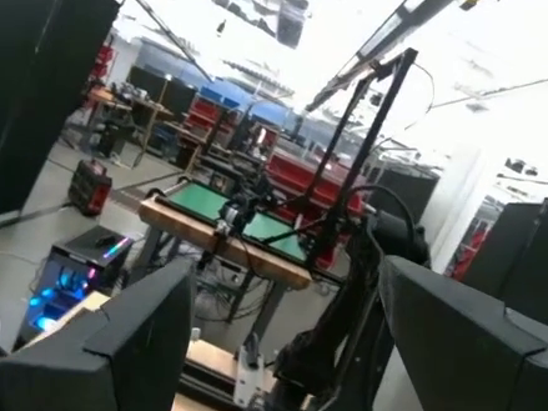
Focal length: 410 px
Is the surface at (8, 407) less than 0.02m out from the lens?
no
Checking: how far is the surface at (74, 207) from my camera right now?
3.87m
Given the surface at (10, 9) and the surface at (131, 163), return the one farther from the camera.
the surface at (131, 163)
For the surface at (479, 124) and the surface at (89, 222), how much farther from the camera is the first?
1.03m
Give me the depth of the surface at (532, 184).
4.49m
